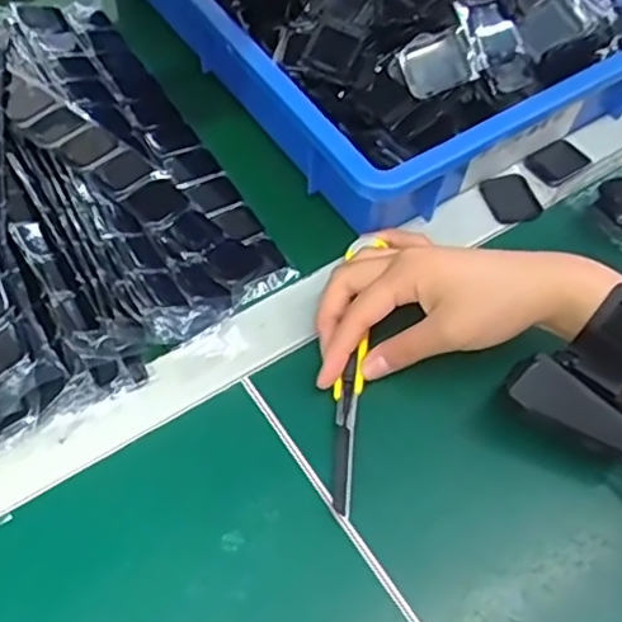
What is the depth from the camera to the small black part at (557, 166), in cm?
50.7
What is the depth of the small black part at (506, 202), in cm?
49.2
